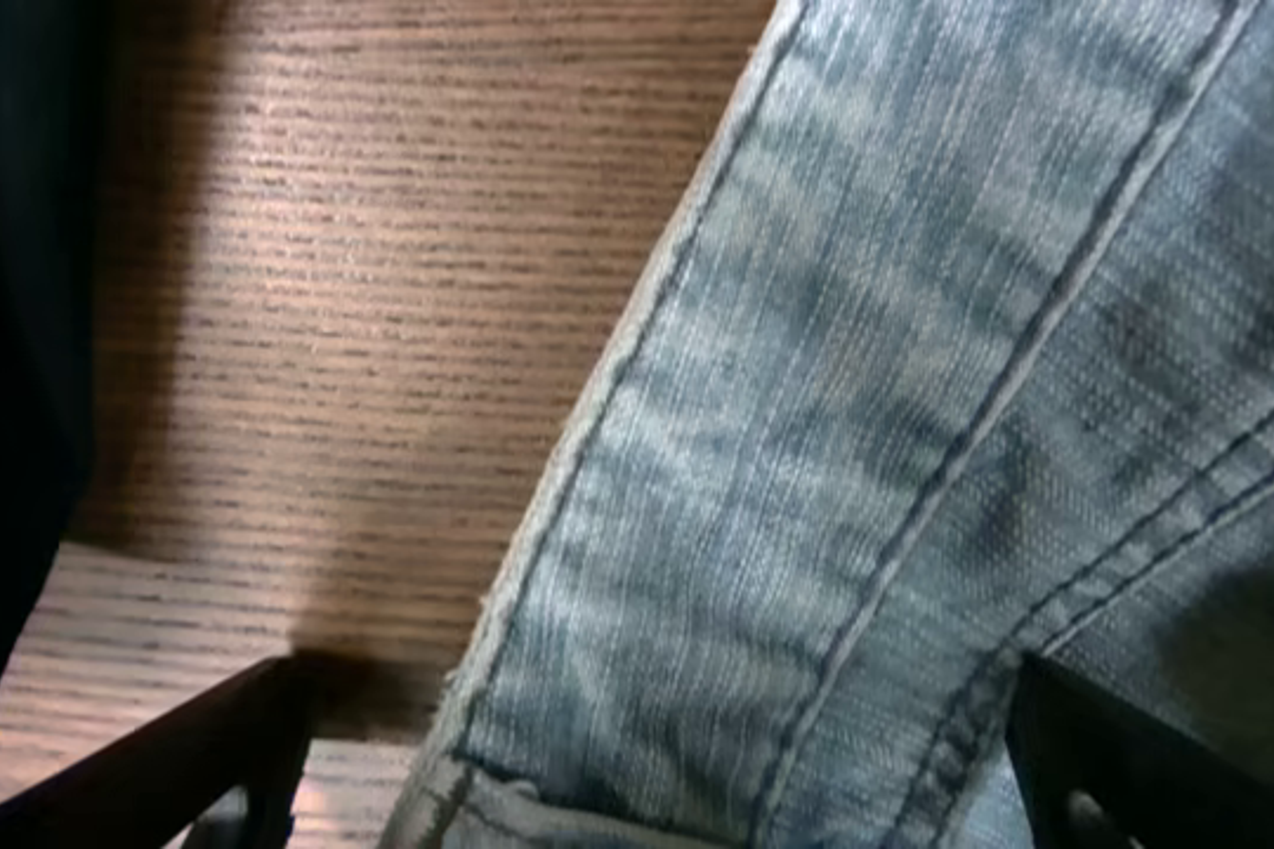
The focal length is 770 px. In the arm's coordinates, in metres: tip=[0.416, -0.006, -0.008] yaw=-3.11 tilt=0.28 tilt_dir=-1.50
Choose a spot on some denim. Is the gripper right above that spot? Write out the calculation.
Denim: at (996, 420)
Going straight down, the gripper lands at: (656, 697)
Gap right in the picture ~ 0.038 m
Gap up in the picture ~ 0.036 m
Picture right, in the arm's axes = (cos(yaw), sin(yaw)) = (cos(-3.11), sin(-3.11)) = (-1.000, -0.032)
Picture up, in the arm's axes = (-sin(yaw), cos(yaw)) = (0.032, -1.000)
Move = gap right * picture right + gap up * picture up = 0.038 * (-1.000, -0.032) + 0.036 * (0.032, -1.000) = (-0.037, -0.037) m
Target = tip + move = (0.416, -0.006) + (-0.037, -0.037) = (0.379, -0.043) m
Length of the move = sqrt((-0.037)**2 + (-0.037)**2) = 0.052 m
Lined up (within 0.02 m)? 0.052 >= 0.02, so no
